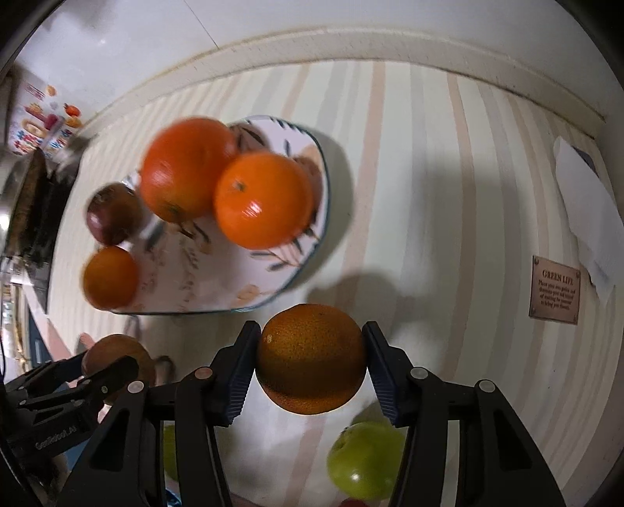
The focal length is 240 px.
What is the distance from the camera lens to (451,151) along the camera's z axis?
15.6 centimetres

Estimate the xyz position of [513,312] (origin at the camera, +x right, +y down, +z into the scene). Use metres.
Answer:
(0.147, 0.034, 0.126)

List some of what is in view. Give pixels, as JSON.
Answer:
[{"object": "small brown plaque", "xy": [556, 289]}]

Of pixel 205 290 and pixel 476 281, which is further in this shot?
pixel 205 290

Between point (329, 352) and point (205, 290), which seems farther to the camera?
point (205, 290)

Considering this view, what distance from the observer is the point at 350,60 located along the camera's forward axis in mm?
197

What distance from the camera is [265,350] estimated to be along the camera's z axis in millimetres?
93

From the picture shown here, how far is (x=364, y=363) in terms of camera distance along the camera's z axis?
0.096m

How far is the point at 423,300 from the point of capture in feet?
0.475

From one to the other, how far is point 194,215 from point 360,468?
0.616ft

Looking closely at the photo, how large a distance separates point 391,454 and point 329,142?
0.223 m

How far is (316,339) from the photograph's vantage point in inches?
3.54

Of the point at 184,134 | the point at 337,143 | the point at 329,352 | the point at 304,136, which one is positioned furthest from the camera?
the point at 337,143

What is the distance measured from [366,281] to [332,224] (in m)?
0.047

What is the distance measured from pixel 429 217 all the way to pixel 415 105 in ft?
0.378

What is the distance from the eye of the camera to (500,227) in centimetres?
13.8

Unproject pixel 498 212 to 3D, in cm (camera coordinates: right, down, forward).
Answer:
(14.4, -4.0, 14.0)

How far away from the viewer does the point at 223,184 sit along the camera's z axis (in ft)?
0.422
